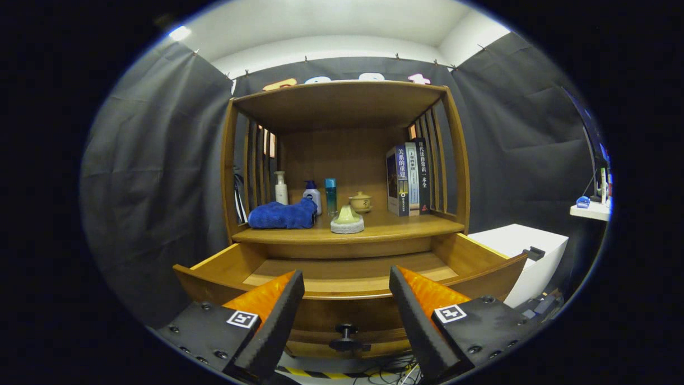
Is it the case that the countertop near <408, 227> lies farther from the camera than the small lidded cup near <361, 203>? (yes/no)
no
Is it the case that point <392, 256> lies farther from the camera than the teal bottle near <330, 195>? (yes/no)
no
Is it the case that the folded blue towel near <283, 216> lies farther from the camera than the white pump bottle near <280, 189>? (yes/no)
no
